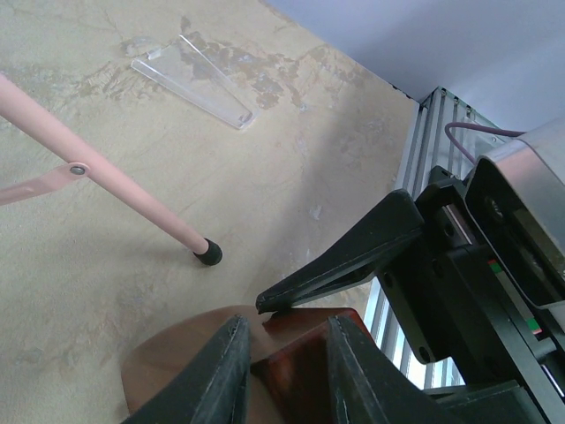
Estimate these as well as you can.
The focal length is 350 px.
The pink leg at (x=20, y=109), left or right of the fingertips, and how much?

Close to 10.9 cm to the left.

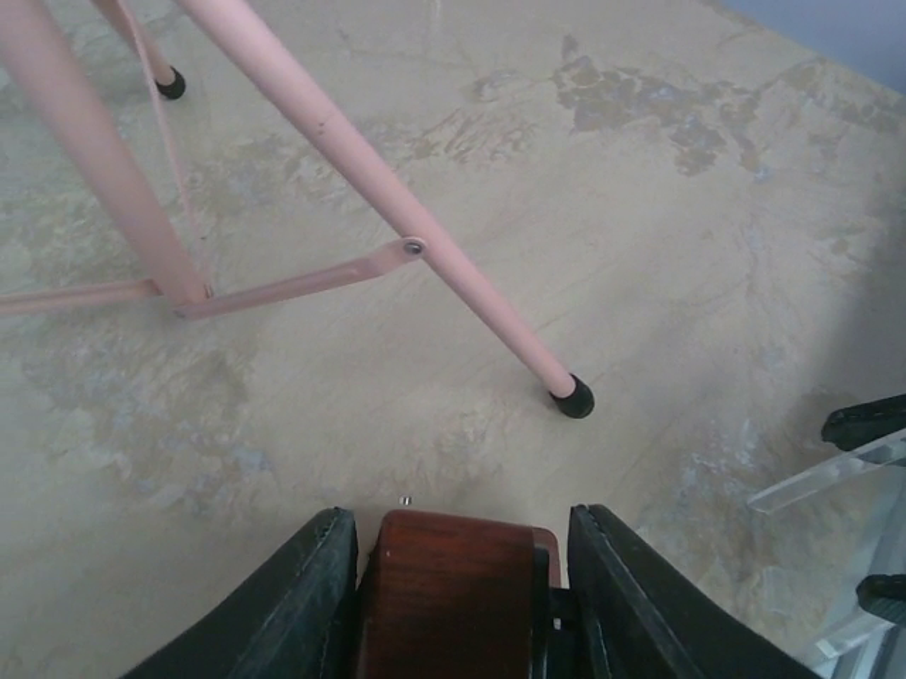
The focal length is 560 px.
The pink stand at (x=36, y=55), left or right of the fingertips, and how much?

Close to 12.0 cm to the left.

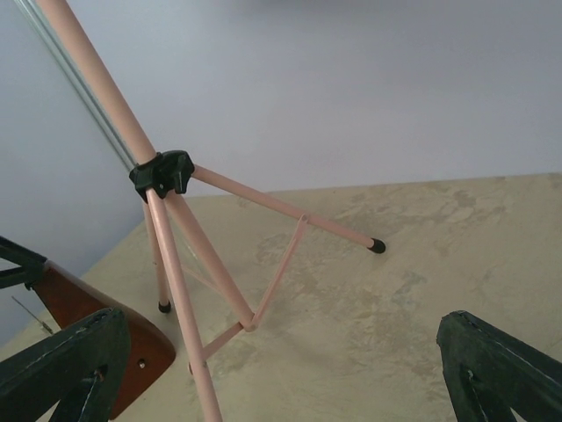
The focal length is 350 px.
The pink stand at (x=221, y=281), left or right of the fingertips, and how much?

Close to 6.9 cm to the left.

